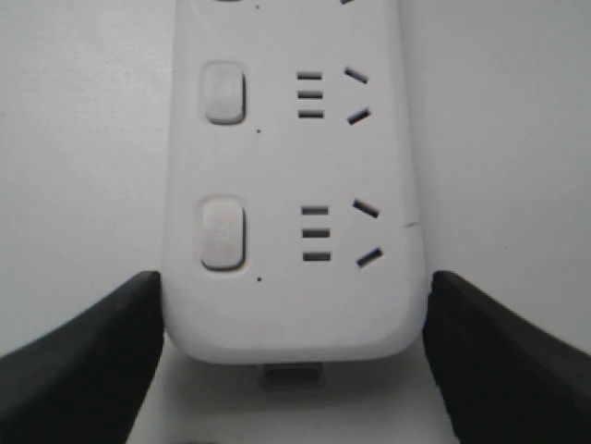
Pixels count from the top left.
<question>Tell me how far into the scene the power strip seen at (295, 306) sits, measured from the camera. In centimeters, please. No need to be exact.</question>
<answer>Approx. 12 centimeters</answer>
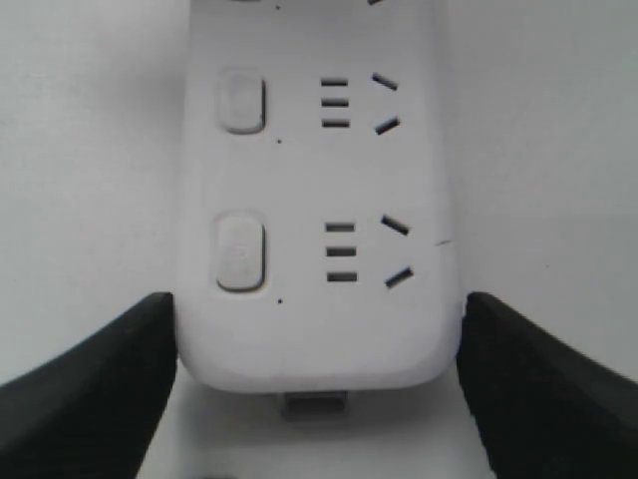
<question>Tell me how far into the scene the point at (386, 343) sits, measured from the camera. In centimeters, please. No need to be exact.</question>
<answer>Approx. 12 centimeters</answer>
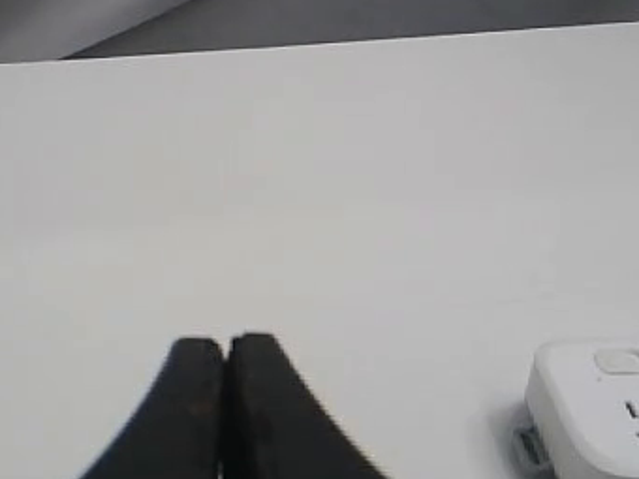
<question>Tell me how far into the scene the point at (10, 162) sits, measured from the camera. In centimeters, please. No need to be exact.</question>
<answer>Approx. 54 centimeters</answer>
